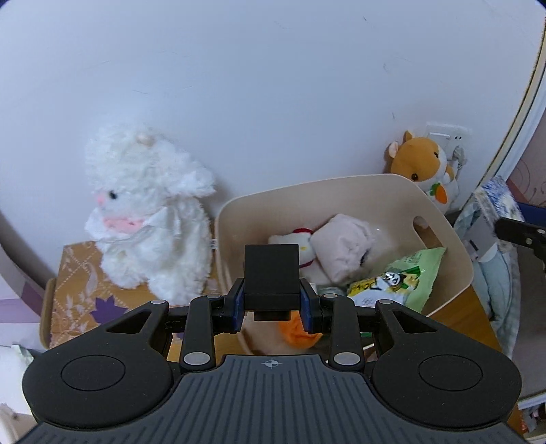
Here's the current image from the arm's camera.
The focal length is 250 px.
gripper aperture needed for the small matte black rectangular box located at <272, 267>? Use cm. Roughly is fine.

3cm

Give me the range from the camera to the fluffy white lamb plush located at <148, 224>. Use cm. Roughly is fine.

25cm

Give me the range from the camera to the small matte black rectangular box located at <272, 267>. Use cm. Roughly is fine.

13cm

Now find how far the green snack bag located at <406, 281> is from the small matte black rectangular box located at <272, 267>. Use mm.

217mm

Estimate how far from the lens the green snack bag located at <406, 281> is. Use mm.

271mm

